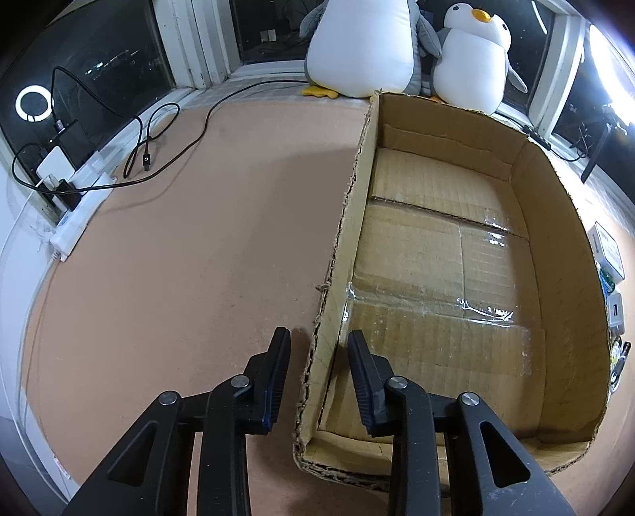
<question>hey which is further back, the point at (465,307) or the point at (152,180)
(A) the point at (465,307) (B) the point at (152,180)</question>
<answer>B</answer>
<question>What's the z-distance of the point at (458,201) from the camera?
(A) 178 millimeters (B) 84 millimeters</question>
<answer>A</answer>
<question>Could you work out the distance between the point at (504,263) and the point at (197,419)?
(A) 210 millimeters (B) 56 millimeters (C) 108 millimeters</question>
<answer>A</answer>
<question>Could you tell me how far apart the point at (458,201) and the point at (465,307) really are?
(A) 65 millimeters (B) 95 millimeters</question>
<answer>B</answer>
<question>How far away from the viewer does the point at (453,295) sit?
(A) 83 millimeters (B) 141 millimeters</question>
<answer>B</answer>
